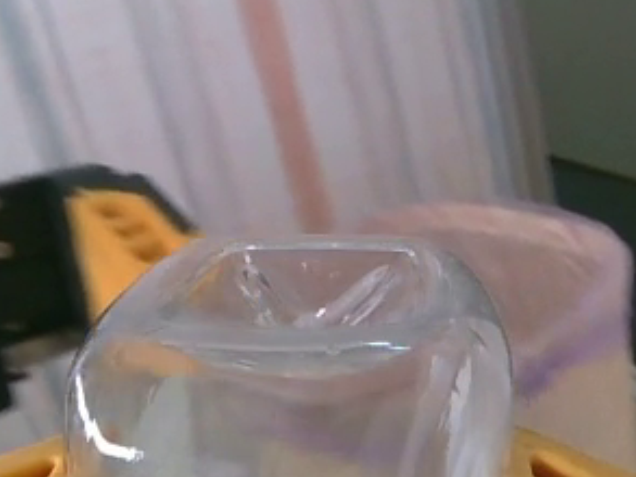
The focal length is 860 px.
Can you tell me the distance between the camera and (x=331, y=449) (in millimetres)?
72

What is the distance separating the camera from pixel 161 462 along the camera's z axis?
0.235ft

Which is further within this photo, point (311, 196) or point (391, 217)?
point (311, 196)

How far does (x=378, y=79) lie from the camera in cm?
87.8

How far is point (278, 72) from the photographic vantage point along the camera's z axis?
835mm

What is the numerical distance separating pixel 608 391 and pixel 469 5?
479 millimetres

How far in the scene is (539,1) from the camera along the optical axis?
310.7 cm

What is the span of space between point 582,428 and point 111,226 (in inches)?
15.90

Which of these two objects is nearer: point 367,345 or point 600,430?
point 367,345

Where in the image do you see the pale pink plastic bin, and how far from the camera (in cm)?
[565, 343], 51.7 cm

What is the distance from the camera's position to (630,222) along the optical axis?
2.981 m

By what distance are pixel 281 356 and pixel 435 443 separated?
0.015 m

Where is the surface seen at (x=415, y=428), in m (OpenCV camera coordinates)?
(0.008, 0.016, 0.073)

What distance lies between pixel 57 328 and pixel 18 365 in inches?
0.63

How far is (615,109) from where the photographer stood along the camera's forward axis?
299.9cm

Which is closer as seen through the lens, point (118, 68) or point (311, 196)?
point (118, 68)

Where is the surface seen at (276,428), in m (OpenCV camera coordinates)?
(-0.003, 0.015, 0.072)

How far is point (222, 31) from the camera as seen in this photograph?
802mm
